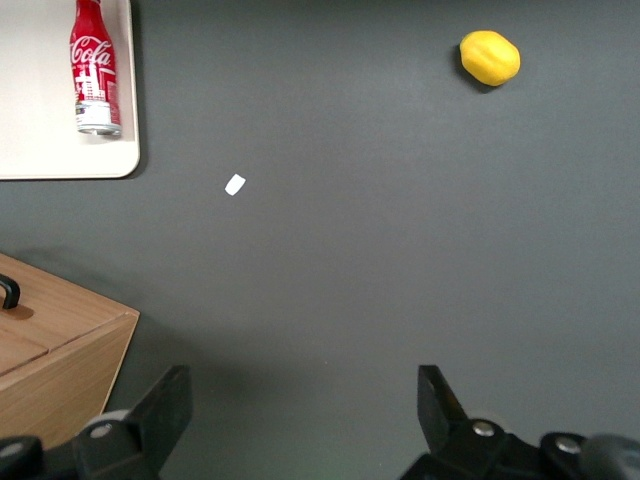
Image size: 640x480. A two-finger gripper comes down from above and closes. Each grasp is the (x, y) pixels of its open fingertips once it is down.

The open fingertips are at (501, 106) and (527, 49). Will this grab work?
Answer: No

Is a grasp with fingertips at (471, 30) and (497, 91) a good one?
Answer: Yes

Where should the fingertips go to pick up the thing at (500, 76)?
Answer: [[456, 44], [514, 77]]

